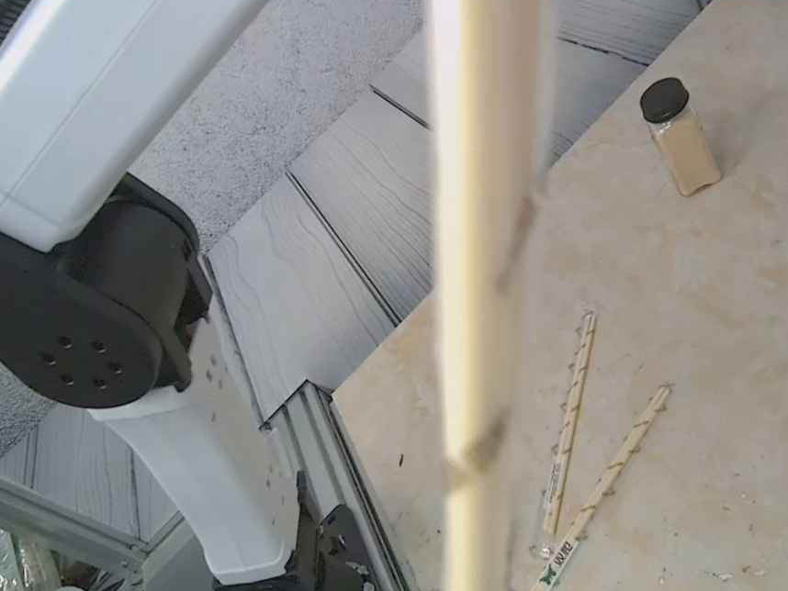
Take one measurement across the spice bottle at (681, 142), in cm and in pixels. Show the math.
True size ≈ 10.8 cm
Endpoints: (656, 82), (701, 188)
Size in the image = √((701 - 656)² + (188 - 82)²) = 115 px
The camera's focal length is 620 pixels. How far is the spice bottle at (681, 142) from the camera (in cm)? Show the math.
Depth = focal length · true size / size in the image = 620 · 10.8 / 115 = 58.2 cm
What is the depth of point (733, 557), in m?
0.40
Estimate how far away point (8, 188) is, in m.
0.24
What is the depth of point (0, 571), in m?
0.71
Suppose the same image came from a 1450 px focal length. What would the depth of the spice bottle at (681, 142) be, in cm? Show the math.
Depth = focal length · true size / size in the image = 1450 · 10.8 / 115 = 136.2 cm
